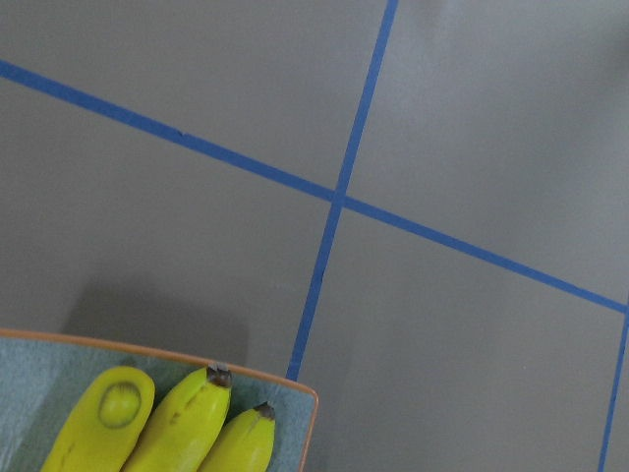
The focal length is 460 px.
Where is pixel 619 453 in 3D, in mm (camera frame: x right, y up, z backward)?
(358, -254, -532)

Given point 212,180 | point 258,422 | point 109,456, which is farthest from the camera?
point 212,180

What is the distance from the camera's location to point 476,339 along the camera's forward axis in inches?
17.52

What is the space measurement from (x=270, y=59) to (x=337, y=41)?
6.4 cm

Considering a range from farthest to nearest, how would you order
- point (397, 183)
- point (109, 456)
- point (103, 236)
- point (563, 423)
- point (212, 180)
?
point (563, 423) > point (397, 183) > point (212, 180) > point (103, 236) > point (109, 456)

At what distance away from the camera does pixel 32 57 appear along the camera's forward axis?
0.970 ft

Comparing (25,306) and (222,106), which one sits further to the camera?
(222,106)

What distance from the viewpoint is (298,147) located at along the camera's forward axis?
1.215 ft

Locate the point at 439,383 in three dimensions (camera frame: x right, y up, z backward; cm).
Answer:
(11.7, -13.6, -42.7)

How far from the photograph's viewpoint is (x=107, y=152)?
1.030 feet

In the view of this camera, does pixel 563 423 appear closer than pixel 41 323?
No

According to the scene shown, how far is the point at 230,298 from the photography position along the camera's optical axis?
348 mm

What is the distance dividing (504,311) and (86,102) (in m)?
0.41

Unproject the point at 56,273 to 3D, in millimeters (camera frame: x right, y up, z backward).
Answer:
(-171, -24, -301)

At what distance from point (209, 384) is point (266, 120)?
204 millimetres

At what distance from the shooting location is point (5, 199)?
0.29m

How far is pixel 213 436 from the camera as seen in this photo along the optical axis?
0.27 metres

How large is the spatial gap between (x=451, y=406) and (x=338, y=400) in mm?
122

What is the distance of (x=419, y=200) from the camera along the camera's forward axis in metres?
0.42

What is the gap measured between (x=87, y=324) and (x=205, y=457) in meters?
0.12

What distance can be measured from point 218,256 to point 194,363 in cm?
9.0

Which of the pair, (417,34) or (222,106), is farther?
(417,34)

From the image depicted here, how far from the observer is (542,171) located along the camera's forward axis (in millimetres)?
482
